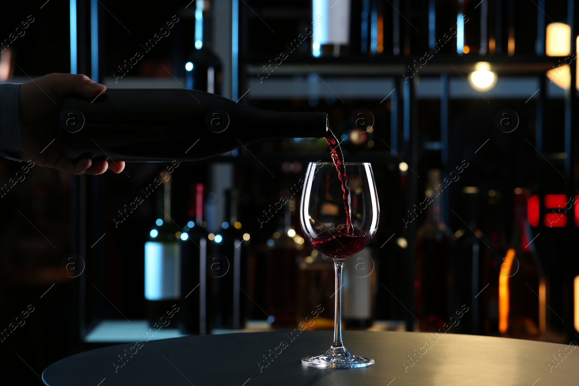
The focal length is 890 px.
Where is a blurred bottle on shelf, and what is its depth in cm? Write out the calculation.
Pixel: (432, 258)
Edges: (431, 169), (432, 330)
Apparent size = √((432 − 431)² + (330 − 169)²) = 161 px
Physical size ≈ 28.9 cm
Distance from the camera = focal length × physical size ÷ apparent size = 890 × 28.9 ÷ 161 = 159.8 cm
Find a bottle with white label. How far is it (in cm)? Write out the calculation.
Pixel: (163, 264)
Edges: (164, 182), (164, 327)
Apparent size = 327 − 182 = 145 px
Physical size ≈ 25.6 cm
Distance from the camera = focal length × physical size ÷ apparent size = 890 × 25.6 ÷ 145 = 157.1 cm
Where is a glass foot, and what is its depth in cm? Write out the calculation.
Pixel: (337, 360)
Edges: (301, 359), (373, 360)
Apparent size = √((373 − 301)² + (360 − 359)²) = 72 px
Physical size ≈ 7.7 cm
Distance from the camera = focal length × physical size ÷ apparent size = 890 × 7.7 ÷ 72 = 95.2 cm
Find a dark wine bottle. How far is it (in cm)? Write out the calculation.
Pixel: (171, 125)
Edges: (62, 125), (326, 123)
Apparent size = √((326 − 62)² + (125 − 123)²) = 264 px
Physical size ≈ 31.6 cm
Distance from the camera = focal length × physical size ÷ apparent size = 890 × 31.6 ÷ 264 = 106.5 cm
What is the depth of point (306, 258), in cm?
160.8
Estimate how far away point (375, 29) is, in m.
1.61
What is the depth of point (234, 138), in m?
1.10
